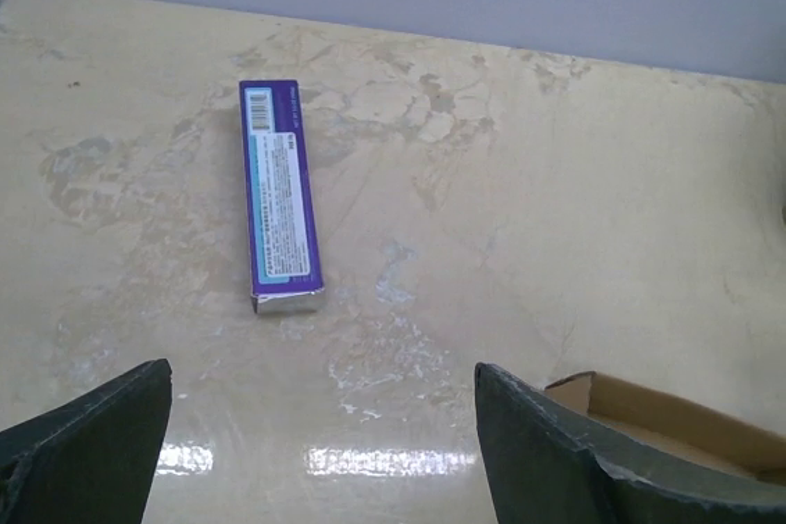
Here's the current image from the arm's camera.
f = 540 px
> To put the box at (679, 427) dead centre, is aiming the camera a bit more to the right the correct fix?
A. yes B. no
A
> If I pad the canvas so the box at (679, 427) ends up centred, which side needs no padding, left or right?
A. right B. left
B
